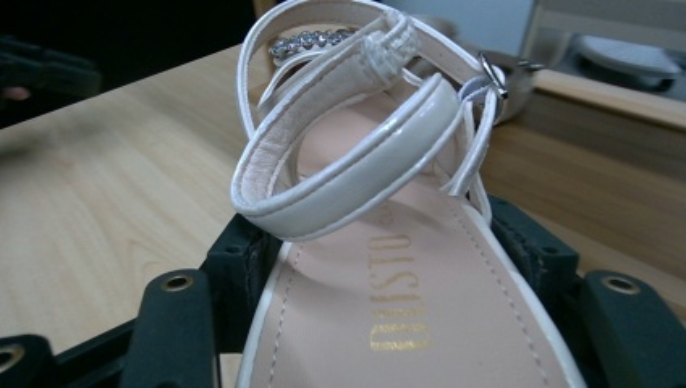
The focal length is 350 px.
the surface at 86,311 observed depth - 21.8 centimetres
viewer distance to the surface at 531,67 - 33.9 centimetres
measured distance the surface at 609,75 to the surface at 86,311 - 192.6 centimetres
camera-to-surface at 63,283 distance - 23.4 centimetres
how much farther the surface at 609,75 is than the surface at 512,128 - 116.9 centimetres
nearer item, the surface at 149,128 vs the surface at 57,293 - the surface at 57,293
